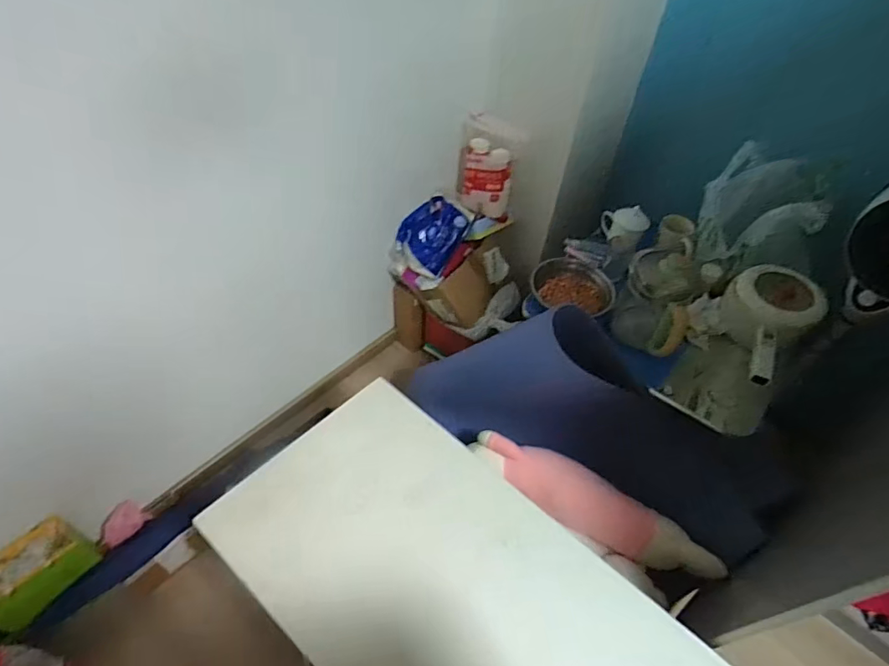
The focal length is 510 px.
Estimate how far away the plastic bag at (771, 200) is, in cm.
116.3
